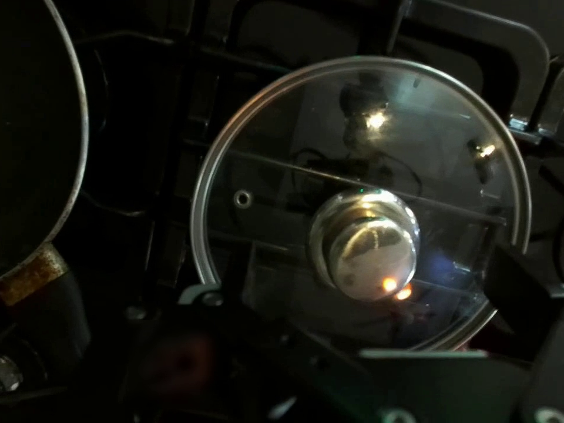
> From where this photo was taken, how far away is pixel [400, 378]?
About 88 millimetres.
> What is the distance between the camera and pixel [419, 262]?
About 261 millimetres.
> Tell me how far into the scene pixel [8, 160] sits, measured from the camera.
About 246 millimetres.
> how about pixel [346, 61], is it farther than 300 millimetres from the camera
No.
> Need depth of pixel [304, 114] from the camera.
About 235 millimetres.
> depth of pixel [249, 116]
About 230 millimetres.
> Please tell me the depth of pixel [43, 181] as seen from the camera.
About 243 millimetres.
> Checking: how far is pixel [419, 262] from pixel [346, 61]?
About 126 millimetres.
